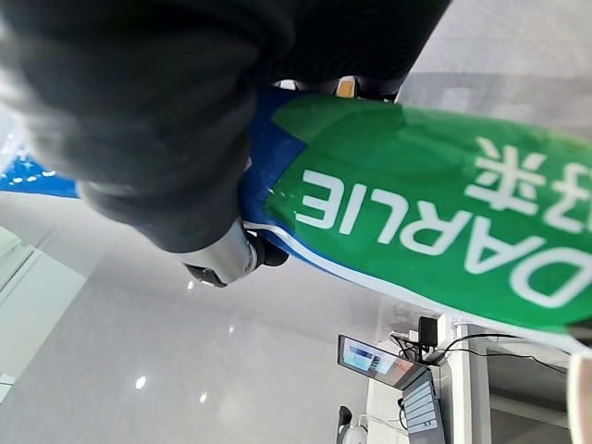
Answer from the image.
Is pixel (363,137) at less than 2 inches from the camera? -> No.
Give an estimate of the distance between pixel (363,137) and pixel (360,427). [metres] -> 1.266 metres.
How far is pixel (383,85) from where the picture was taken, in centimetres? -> 10.1 centimetres.
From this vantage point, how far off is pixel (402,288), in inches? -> 3.4 inches.
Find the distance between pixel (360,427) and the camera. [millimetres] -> 1078 millimetres.
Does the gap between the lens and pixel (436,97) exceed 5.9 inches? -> Yes.
